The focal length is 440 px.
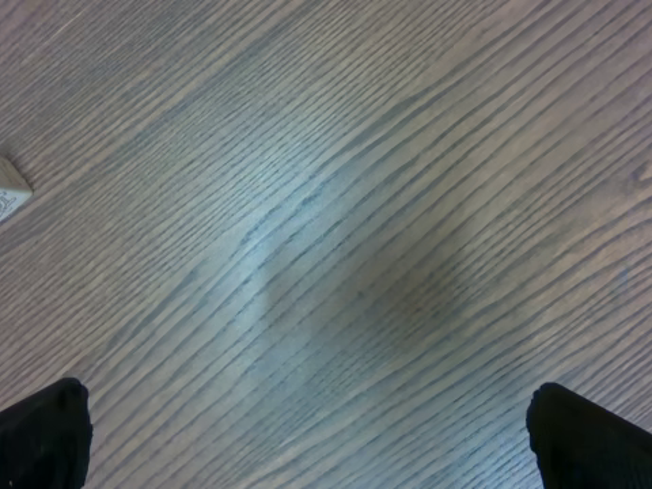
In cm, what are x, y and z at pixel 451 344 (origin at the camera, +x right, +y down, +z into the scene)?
(7.6, 6.0, 26.7)

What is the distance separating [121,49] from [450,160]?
214mm

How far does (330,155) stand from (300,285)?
81 millimetres

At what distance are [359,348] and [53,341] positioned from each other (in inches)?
7.65

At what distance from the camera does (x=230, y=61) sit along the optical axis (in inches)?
10.54

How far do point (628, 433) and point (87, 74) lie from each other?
0.31 metres

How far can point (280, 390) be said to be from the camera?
0.27m

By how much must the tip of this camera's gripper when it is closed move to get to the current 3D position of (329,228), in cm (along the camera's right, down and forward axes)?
(0.4, -4.4, 17.3)

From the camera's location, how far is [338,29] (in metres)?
0.26

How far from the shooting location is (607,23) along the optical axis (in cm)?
25.8

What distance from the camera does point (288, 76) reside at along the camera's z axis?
266mm

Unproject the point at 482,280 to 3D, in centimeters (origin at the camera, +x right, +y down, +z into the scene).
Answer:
(9.4, 2.2, 26.5)

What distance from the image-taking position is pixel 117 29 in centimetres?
27.0

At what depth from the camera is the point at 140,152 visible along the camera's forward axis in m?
0.27

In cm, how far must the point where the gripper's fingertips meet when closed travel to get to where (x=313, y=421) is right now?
19.2

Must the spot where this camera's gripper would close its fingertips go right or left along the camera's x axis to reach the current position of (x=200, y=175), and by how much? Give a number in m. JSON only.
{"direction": "left", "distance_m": 0.076}

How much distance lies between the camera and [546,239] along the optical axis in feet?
0.86

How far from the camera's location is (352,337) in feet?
0.88

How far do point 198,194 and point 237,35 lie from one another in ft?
0.33

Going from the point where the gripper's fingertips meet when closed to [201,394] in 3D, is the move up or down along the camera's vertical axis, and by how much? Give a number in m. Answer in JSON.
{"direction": "down", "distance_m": 0.059}

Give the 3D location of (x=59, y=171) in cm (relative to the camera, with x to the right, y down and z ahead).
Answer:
(-16.9, -4.6, 27.4)

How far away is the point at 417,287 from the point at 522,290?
62 mm
